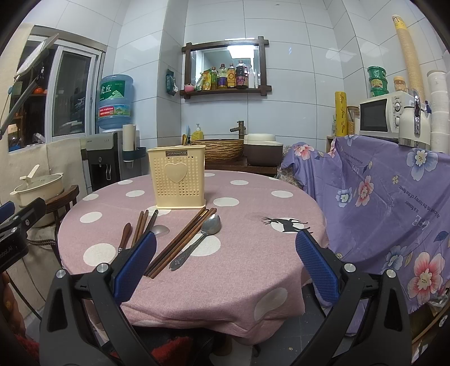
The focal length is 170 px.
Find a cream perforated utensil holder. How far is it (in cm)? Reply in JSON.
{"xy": [177, 168], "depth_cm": 40.2}
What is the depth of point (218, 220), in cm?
34.1
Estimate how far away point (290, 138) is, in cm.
134.3
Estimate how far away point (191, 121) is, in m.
1.446
